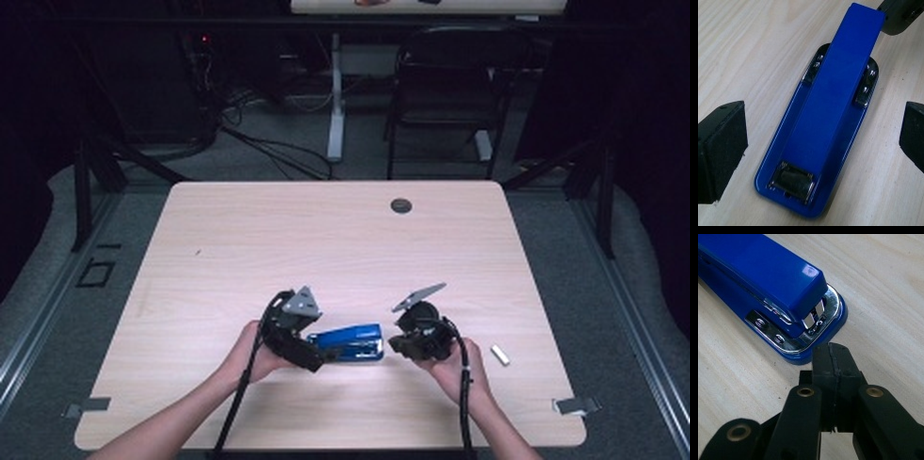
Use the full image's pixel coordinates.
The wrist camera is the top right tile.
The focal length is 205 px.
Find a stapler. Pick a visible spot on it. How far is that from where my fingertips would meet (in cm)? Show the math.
Where the fingertips would meet: at (828, 116), depth ≈ 11.2 cm
Stapler: at (832, 113), depth ≈ 11.7 cm
Forward = object depth - fingertip depth = 11.7 - 11.2 = 0.5 cm
Right of the fingertips ≈ 0.3 cm
Down from the fingertips ≈ -0.2 cm
Distance = √(forward² + right² + down²) = √(0.5² + 0.3² + (-0.2)²) = 0.6 cm
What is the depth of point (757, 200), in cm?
13.4
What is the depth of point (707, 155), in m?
0.07
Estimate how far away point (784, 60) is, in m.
0.18
